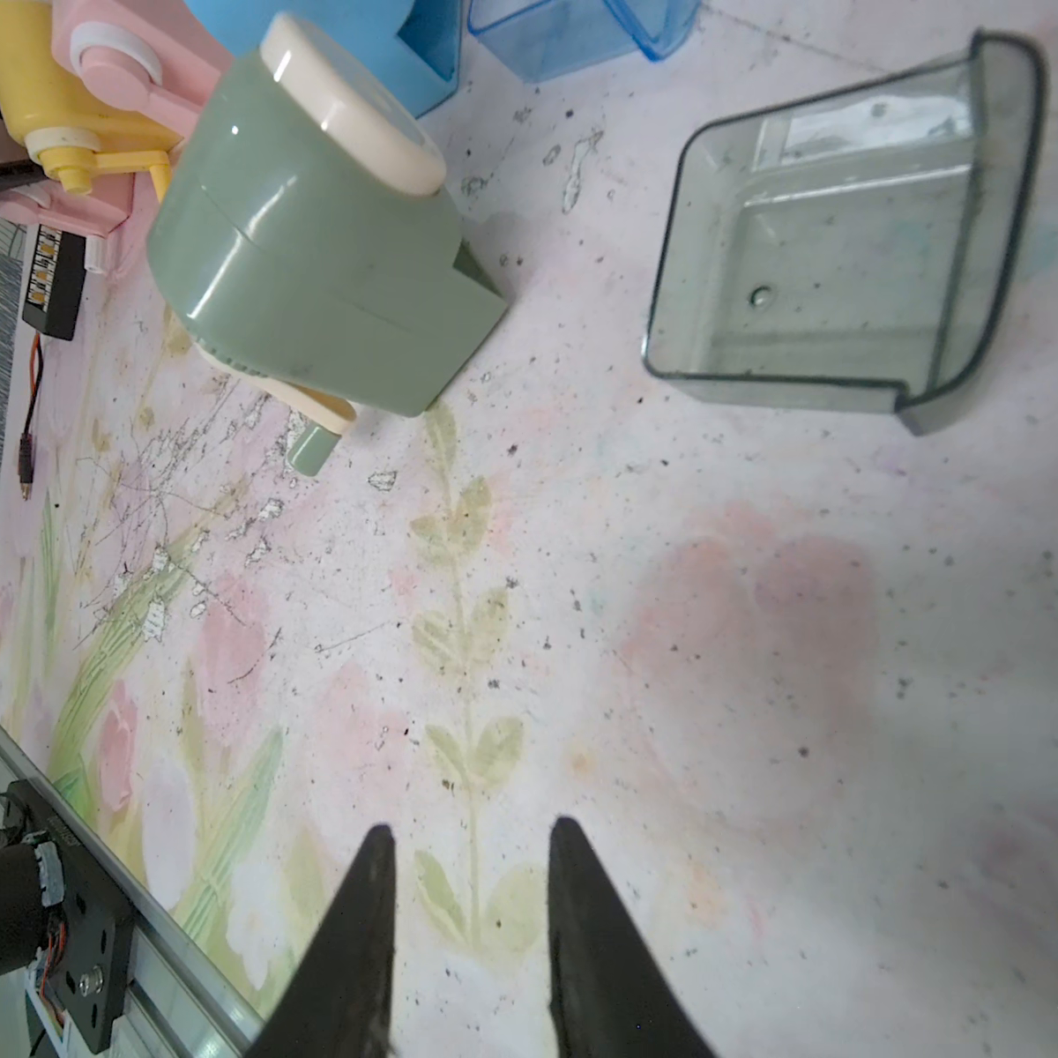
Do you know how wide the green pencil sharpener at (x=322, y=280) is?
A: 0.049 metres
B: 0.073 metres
B
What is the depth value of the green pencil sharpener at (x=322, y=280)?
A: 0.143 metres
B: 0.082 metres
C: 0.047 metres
A
